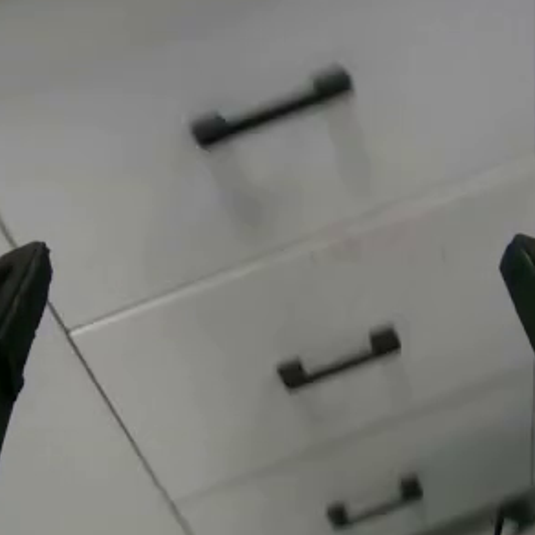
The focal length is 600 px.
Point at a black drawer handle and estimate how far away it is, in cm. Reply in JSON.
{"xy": [332, 83], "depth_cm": 36.1}
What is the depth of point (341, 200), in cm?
41.8
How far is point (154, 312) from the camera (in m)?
0.432
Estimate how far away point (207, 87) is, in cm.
35.7
